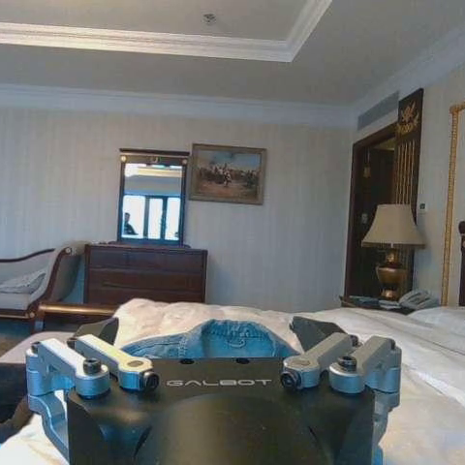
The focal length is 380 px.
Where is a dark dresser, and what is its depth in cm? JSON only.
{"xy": [123, 271], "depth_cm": 358.5}
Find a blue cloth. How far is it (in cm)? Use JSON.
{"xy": [216, 338], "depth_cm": 80.3}
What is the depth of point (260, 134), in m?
4.103
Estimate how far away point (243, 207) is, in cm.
410.0
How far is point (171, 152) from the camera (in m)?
4.017
